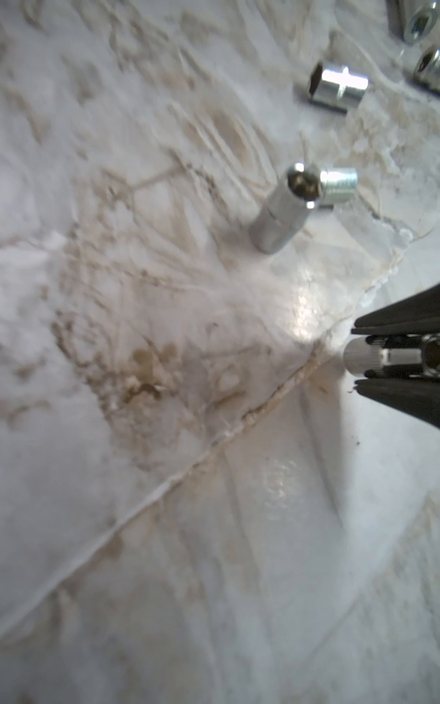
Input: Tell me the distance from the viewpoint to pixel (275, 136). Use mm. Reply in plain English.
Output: In this image, the depth of pixel (275, 136) is roughly 120 mm.
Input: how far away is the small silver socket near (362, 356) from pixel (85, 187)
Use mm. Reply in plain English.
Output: Going straight from pixel (85, 187) to the small silver socket near (362, 356) covers 114 mm.
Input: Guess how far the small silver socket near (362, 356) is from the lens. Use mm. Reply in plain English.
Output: The small silver socket near (362, 356) appears at a camera distance of 88 mm.
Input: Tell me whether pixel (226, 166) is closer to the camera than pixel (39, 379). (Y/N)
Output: N
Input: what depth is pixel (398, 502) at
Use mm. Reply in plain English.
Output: Measured from the camera, pixel (398, 502) is 108 mm away.
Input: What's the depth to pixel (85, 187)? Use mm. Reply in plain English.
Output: The scene depth at pixel (85, 187) is 92 mm.
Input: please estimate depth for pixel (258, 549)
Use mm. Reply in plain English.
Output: Seen from the camera, pixel (258, 549) lies at a depth of 90 mm.
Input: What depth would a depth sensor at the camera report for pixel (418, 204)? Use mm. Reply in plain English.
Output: The estimated depth of pixel (418, 204) from the camera is 141 mm.
